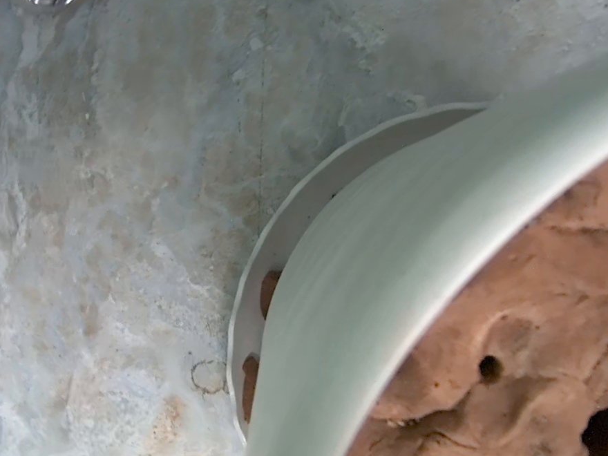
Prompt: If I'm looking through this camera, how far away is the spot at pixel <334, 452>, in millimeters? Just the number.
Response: 61

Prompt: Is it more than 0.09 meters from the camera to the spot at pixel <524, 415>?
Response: yes

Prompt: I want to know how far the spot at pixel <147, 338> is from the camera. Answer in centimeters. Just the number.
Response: 22.6

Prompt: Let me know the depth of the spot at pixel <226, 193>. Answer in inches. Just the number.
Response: 8.8

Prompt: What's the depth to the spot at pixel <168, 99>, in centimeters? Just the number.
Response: 21.9

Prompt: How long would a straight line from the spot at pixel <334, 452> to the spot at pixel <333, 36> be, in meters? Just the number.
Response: 0.196

